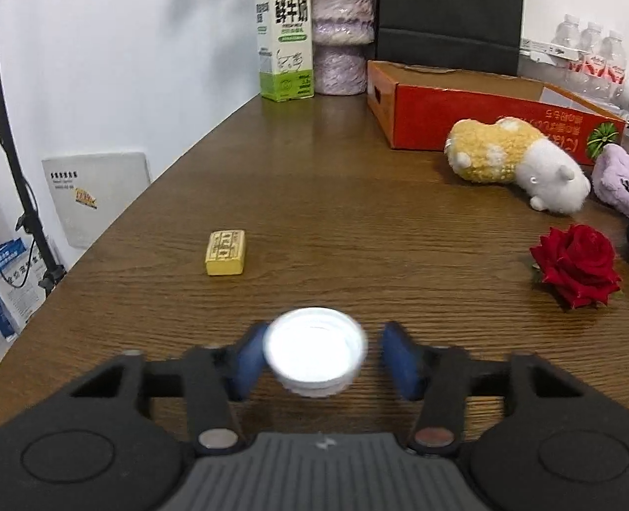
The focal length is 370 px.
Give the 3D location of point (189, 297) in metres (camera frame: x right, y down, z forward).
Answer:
(-0.070, 0.024, 0.198)

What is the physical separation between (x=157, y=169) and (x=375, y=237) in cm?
80.0

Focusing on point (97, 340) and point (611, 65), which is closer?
point (97, 340)

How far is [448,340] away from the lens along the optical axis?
170mm

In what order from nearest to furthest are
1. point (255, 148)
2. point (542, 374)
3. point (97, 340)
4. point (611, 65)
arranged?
point (542, 374) < point (97, 340) < point (255, 148) < point (611, 65)

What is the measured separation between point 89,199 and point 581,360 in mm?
1161

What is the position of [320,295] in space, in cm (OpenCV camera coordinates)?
(0.3, 2.1, 19.9)

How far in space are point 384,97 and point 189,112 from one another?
1.818 ft

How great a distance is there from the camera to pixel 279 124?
461mm

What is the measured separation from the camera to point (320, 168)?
0.34m

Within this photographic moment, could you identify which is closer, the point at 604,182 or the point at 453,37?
the point at 604,182

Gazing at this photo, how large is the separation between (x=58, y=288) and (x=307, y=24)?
53.2cm

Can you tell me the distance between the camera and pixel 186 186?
315 mm

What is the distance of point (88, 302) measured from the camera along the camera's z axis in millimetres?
192

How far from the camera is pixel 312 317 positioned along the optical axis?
0.15m

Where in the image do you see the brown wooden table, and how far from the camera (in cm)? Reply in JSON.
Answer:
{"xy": [330, 208], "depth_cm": 27.6}

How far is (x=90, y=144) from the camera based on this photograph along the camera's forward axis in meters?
0.85

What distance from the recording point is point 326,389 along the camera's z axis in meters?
0.13

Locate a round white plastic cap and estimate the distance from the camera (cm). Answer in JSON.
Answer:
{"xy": [315, 352], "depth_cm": 13.6}

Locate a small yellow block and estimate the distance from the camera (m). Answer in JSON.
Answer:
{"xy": [226, 252], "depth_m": 0.211}
